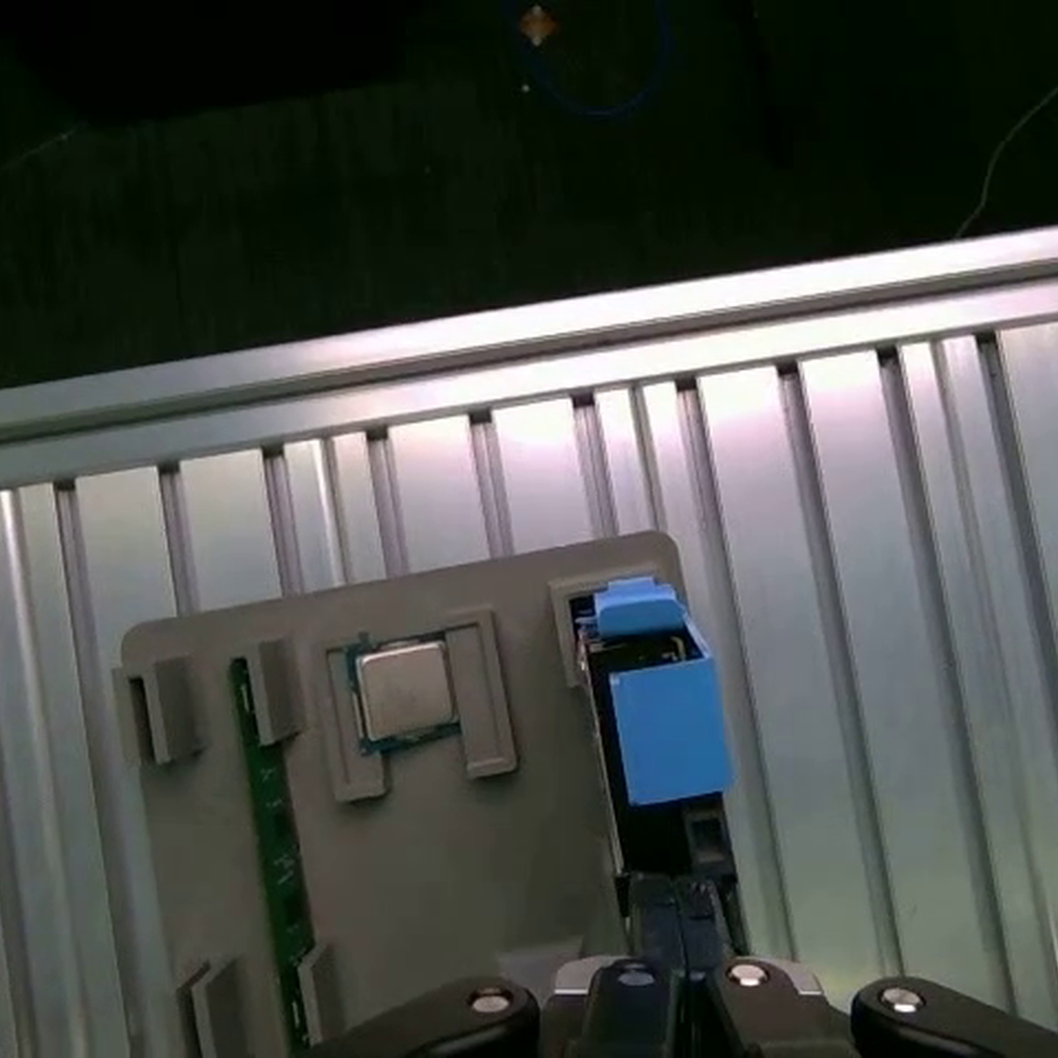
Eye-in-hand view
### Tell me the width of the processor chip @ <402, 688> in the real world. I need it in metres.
The processor chip @ <402, 688>: about 0.032 m.

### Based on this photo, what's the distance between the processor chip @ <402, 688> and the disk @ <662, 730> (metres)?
I get 0.161 m.

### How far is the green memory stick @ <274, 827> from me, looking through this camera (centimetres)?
Looks like 29.4 cm.

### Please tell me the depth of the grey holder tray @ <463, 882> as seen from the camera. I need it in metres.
About 0.311 m.

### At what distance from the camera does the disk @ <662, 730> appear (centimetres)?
The disk @ <662, 730> sits about 16.8 cm away.

